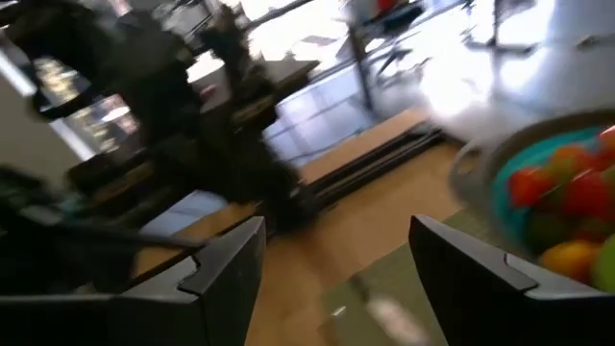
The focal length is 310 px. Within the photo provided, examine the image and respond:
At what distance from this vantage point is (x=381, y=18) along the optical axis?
2.105 meters

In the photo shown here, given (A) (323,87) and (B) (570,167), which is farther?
(A) (323,87)

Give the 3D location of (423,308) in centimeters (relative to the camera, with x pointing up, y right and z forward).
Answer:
(-11.2, 9.1, 25.8)

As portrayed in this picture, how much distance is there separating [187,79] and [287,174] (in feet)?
1.128

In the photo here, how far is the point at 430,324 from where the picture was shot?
0.245 meters

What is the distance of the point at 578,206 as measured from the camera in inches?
8.20

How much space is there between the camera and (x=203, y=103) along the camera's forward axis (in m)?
0.275

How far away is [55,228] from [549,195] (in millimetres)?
607

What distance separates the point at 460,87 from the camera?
2.535 m

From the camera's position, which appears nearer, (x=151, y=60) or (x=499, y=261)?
(x=499, y=261)

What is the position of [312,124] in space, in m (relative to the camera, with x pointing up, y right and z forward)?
(0.453, -0.009, 2.903)

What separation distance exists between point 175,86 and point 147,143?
52mm

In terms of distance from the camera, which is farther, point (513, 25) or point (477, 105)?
point (513, 25)

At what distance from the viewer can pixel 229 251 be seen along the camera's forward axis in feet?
0.250

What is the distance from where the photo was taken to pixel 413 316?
254 millimetres

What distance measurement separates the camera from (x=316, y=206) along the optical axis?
0.621 m

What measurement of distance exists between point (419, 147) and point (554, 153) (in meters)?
0.419
